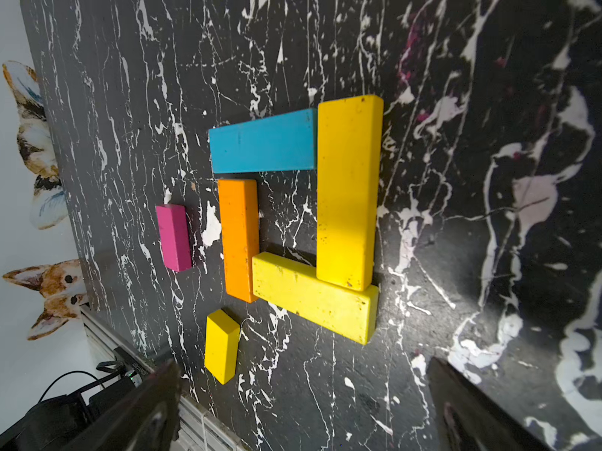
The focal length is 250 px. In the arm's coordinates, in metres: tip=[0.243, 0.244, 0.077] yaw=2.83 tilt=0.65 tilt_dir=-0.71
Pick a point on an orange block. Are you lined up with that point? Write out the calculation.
Orange block: pixel (236, 191)
Spot straight below the gripper: (364, 311)
Gap right in the image: about -0.097 m
Gap up in the image: about 0.054 m
Image right, in the arm's axes = (cos(yaw), sin(yaw)) = (cos(2.83), sin(2.83)) = (-0.952, 0.307)
Image up, in the arm's axes = (-sin(yaw), cos(yaw)) = (-0.307, -0.952)
Move = gap right * image right + gap up * image up = -0.097 * (-0.952, 0.307) + 0.054 * (-0.307, -0.952) = (0.076, -0.081) m
Target = tip + move = (0.243, 0.244) + (0.076, -0.081) = (0.319, 0.163) m
Length of the move = sqrt(0.076^2 + (-0.081)^2) = 0.111 m
Lined up (within 0.02 m)? 0.111 >= 0.02, so no
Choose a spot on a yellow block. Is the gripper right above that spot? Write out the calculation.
Yellow block: pixel (341, 309)
Spot straight below the gripper: (364, 311)
Gap right in the image: about -0.014 m
Gap up in the image: about -0.003 m
Image right, in the arm's axes = (cos(yaw), sin(yaw)) = (cos(2.83), sin(2.83)) = (-0.952, 0.307)
Image up, in the arm's axes = (-sin(yaw), cos(yaw)) = (-0.307, -0.952)
Move = gap right * image right + gap up * image up = -0.014 * (-0.952, 0.307) + (-0.003) * (-0.307, -0.952) = (0.014, -0.001) m
Target = tip + move = (0.243, 0.244) + (0.014, -0.001) = (0.257, 0.243) m
Length of the move = sqrt(0.014^2 + (-0.001)^2) = 0.014 m
Lined up (within 0.02 m)? 0.014 < 0.02, so yes
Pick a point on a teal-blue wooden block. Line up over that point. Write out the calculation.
Teal-blue wooden block: pixel (271, 143)
Spot straight below the gripper: (364, 311)
Gap right in the image: about -0.062 m
Gap up in the image: about 0.083 m
Image right, in the arm's axes = (cos(yaw), sin(yaw)) = (cos(2.83), sin(2.83)) = (-0.952, 0.307)
Image up, in the arm's axes = (-sin(yaw), cos(yaw)) = (-0.307, -0.952)
Move = gap right * image right + gap up * image up = -0.062 * (-0.952, 0.307) + 0.083 * (-0.307, -0.952) = (0.034, -0.098) m
Target = tip + move = (0.243, 0.244) + (0.034, -0.098) = (0.277, 0.146) m
Length of the move = sqrt(0.034^2 + (-0.098)^2) = 0.104 m
Lined up to begin with (within 0.02 m)? 0.104 >= 0.02, so no
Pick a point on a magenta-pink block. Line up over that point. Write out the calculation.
Magenta-pink block: pixel (171, 213)
Spot straight below the gripper: (364, 311)
Gap right in the image: about -0.191 m
Gap up in the image: about 0.030 m
Image right, in the arm's axes = (cos(yaw), sin(yaw)) = (cos(2.83), sin(2.83)) = (-0.952, 0.307)
Image up, in the arm's axes = (-sin(yaw), cos(yaw)) = (-0.307, -0.952)
Move = gap right * image right + gap up * image up = -0.191 * (-0.952, 0.307) + 0.030 * (-0.307, -0.952) = (0.173, -0.087) m
Target = tip + move = (0.243, 0.244) + (0.173, -0.087) = (0.416, 0.157) m
Length of the move = sqrt(0.173^2 + (-0.087)^2) = 0.194 m
Lined up to begin with (within 0.02 m)? 0.194 >= 0.02, so no
